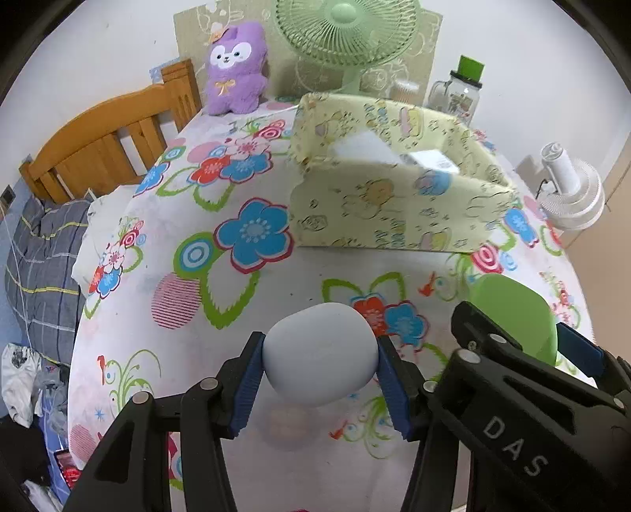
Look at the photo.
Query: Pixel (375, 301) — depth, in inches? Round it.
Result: 8
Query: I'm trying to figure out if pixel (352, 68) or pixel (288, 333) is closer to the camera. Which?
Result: pixel (288, 333)
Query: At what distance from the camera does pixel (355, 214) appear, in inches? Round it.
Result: 7
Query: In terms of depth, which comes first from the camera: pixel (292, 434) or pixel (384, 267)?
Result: pixel (292, 434)
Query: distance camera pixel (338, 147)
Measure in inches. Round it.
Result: 8
